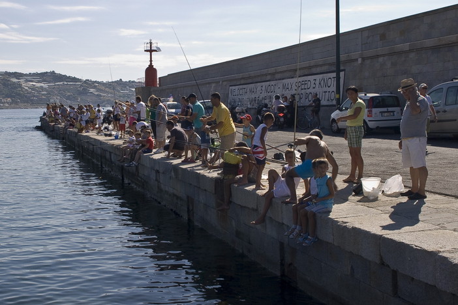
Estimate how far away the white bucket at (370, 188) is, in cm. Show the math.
Opposite edges: (370, 177), (370, 196)
True size ≈ 24.9 cm
Apparent size = 196 - 177 = 19 px
Focal length ≈ 610 px
Distance from the camera = focal length * true size / apparent size = 610 * 24.9 / 19 = 799.4 cm
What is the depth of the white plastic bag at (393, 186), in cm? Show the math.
Opposite edges: (396, 174), (395, 196)
True size ≈ 28.8 cm
Apparent size = sqrt((396 - 395)^2 + (196 - 174)^2) = 22 px
Distance from the camera = focal length * true size / apparent size = 610 * 28.8 / 22 = 798.5 cm
